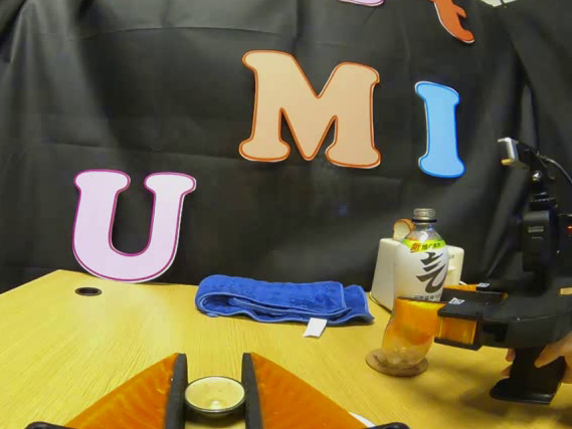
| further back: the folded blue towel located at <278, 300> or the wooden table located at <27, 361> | the folded blue towel |
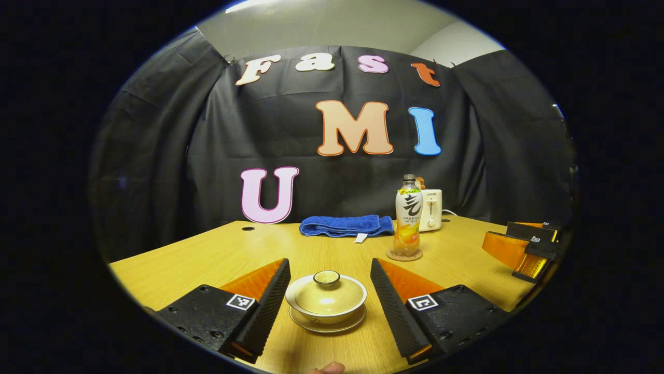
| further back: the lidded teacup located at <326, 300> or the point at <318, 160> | the point at <318, 160> |
